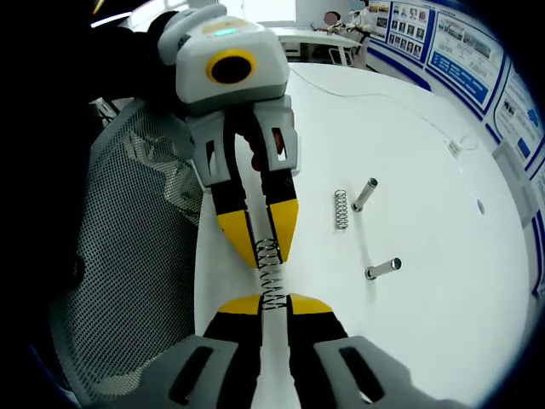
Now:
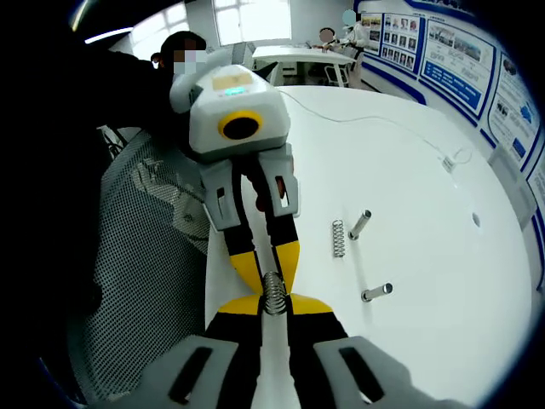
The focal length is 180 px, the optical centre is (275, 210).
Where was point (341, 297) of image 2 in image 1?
[342, 276]
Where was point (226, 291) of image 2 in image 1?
[217, 267]
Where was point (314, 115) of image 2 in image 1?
[317, 89]
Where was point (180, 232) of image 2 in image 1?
[171, 203]
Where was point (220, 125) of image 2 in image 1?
[208, 67]
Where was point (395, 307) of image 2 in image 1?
[399, 287]
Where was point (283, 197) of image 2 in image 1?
[281, 152]
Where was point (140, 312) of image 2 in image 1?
[126, 288]
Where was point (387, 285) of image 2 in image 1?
[396, 260]
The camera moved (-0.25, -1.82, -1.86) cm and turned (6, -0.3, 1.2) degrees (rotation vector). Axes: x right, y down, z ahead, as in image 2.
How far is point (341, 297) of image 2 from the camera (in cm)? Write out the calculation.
Match in image 1: (342, 276)
Lens distortion: too large to triangulate
Depth by eye ≈ 19.7 cm
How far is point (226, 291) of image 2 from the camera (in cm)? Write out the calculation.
Match in image 1: (217, 267)
Lens distortion: too large to triangulate
Depth by eye ≈ 21.0 cm
